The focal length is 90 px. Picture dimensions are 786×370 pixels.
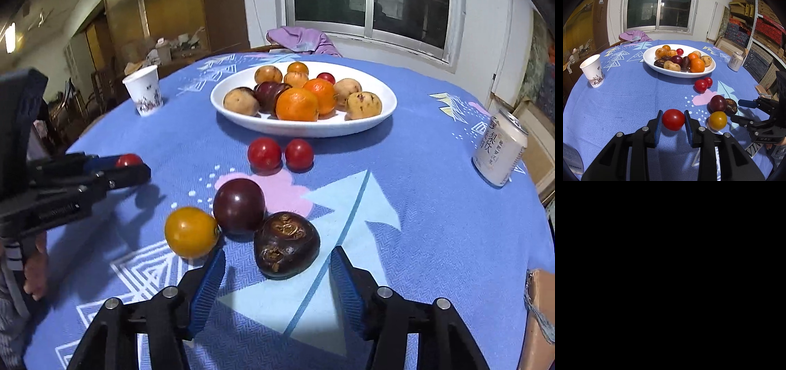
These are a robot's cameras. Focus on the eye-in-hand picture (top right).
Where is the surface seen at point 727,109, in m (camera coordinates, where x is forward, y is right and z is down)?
(0.163, 0.122, 0.040)

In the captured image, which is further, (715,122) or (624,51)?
(624,51)

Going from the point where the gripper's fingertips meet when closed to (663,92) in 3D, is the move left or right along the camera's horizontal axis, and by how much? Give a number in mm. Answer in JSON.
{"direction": "left", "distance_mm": 23}

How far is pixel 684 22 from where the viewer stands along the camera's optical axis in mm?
1109

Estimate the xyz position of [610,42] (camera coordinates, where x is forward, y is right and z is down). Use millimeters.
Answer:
(915, -1003, -788)

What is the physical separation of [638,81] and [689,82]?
13.8 cm

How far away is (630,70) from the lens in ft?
0.807

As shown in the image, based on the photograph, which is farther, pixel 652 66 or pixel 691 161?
pixel 652 66

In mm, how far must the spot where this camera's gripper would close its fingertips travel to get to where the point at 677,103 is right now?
51

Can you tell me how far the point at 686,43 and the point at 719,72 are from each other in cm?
34.7

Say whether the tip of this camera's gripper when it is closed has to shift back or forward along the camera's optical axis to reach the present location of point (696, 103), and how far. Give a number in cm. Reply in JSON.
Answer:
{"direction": "forward", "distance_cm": 5.6}

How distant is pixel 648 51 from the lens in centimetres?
29.5

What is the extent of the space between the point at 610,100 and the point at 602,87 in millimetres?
71

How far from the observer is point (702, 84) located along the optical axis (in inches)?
7.67

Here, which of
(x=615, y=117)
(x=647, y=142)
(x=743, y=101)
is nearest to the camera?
(x=647, y=142)

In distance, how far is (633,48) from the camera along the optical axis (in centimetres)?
38.1

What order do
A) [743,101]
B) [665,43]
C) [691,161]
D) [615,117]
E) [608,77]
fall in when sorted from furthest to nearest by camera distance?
[665,43]
[608,77]
[743,101]
[615,117]
[691,161]

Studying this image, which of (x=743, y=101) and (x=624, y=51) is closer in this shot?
(x=743, y=101)

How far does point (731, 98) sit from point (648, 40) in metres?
0.945

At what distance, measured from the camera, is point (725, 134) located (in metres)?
0.062

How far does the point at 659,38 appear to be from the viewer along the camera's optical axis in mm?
1160

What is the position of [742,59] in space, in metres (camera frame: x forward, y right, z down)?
(0.288, 0.334, -0.152)

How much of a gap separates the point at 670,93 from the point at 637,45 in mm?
395

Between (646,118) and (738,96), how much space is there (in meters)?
0.271

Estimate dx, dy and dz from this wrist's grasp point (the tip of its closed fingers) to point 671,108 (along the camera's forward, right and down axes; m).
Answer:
(0.041, -0.003, -0.002)

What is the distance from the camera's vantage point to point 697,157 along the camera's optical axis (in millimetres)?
106

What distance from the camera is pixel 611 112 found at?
14.3 centimetres
